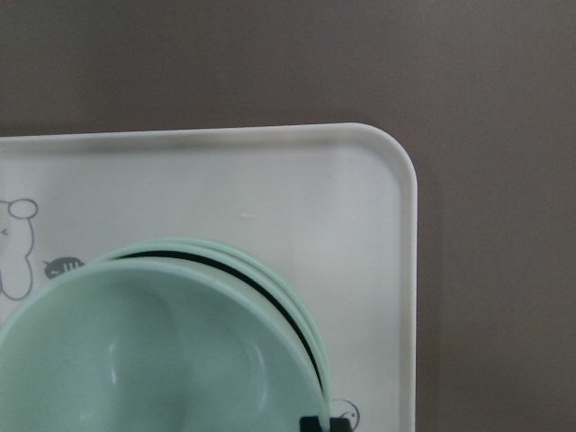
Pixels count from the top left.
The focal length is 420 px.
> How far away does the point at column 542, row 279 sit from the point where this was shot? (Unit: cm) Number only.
22.6
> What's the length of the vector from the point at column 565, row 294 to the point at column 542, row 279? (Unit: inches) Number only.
0.6
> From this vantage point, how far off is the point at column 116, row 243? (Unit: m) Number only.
0.244
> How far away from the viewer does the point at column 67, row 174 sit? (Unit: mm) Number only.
242
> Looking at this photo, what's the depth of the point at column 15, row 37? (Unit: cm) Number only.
23.7
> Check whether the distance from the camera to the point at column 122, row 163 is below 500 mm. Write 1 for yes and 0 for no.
1
